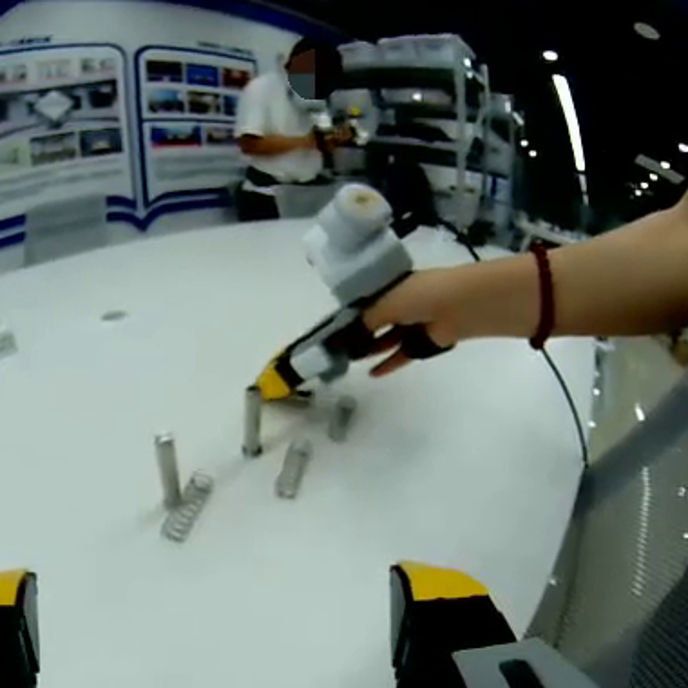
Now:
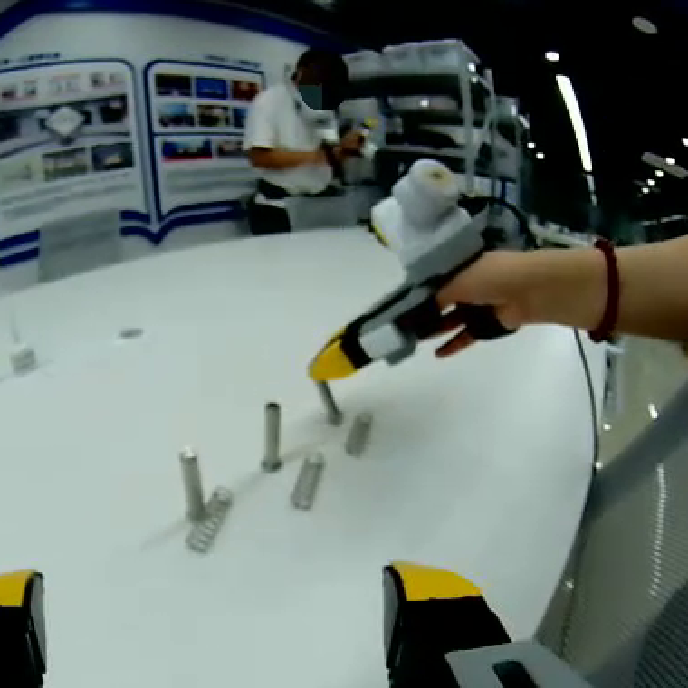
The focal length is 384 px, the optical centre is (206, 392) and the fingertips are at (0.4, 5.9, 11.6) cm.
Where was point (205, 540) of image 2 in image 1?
[181, 528]
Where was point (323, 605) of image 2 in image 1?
[309, 599]
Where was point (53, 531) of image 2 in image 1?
[33, 520]
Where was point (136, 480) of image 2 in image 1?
[113, 466]
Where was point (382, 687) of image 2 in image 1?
[387, 684]
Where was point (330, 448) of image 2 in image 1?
[314, 434]
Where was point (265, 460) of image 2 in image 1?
[245, 446]
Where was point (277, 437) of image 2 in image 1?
[258, 421]
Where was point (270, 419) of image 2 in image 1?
[251, 402]
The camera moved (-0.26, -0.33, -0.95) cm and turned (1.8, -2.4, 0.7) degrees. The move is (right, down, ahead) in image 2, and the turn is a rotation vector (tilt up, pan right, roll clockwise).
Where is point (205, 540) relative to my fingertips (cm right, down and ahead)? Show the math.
In image 1: (181, 528)
Lens distortion: small
Without the rotation = (181, 528) rotated by (-1.8, 2.4, -0.7) degrees = (199, 542)
Shift in x = 199 - 205 = -6 px, too small to triangulate
Depth by eye ~ 24.6 cm
Right of the camera ~ -0.1 cm
Down from the camera ~ 9.9 cm
Offset = (right, down, depth) - fingertips = (-0.1, 9.9, 24.6) - (0.4, 5.9, 11.6) = (-0.5, 4.0, 13.0) cm
Would closing now pinch that exact spot? no
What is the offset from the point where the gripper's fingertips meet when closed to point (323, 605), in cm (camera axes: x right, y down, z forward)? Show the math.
In image 1: (309, 599)
Lens distortion: too large to triangulate
Depth by eye ~ 19.5 cm
Right of the camera ~ 6.9 cm
Down from the camera ~ 12.6 cm
Offset = (right, down, depth) - fingertips = (6.9, 12.6, 19.5) - (0.4, 5.9, 11.6) = (6.5, 6.7, 7.9) cm
Would closing now pinch that exact spot? no
